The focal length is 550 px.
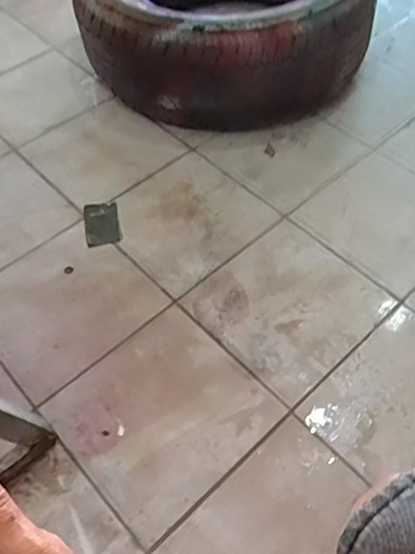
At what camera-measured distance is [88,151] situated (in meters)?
1.290

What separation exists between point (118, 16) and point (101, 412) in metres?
0.804

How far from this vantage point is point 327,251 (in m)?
1.064

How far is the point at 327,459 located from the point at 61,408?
0.434m

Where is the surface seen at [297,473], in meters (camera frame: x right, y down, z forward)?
(0.137, 0.297, 0.827)

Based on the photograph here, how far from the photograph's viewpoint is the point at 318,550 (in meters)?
0.763

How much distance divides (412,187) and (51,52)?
1.065 metres

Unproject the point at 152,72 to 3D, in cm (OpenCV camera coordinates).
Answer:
(-11.6, -43.8, 117.4)

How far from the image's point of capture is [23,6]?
6.775 feet

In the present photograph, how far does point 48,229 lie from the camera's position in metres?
1.147

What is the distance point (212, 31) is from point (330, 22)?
9.75 inches

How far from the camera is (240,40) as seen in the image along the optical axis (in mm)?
1106

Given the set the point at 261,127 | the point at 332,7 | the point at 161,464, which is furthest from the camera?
the point at 261,127

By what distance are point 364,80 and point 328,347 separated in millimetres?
895

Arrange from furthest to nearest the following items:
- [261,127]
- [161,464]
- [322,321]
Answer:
[261,127] → [322,321] → [161,464]

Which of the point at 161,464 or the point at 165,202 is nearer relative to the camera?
the point at 161,464

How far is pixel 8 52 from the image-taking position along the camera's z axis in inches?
61.54

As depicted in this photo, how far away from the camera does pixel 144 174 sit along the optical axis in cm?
119.7

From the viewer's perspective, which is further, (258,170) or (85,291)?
(258,170)

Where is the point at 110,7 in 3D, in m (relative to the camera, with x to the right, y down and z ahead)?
(-0.205, -0.576, 1.174)

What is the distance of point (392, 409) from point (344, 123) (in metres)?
0.686

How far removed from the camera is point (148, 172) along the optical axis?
3.933ft

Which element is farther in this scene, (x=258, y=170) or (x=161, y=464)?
(x=258, y=170)
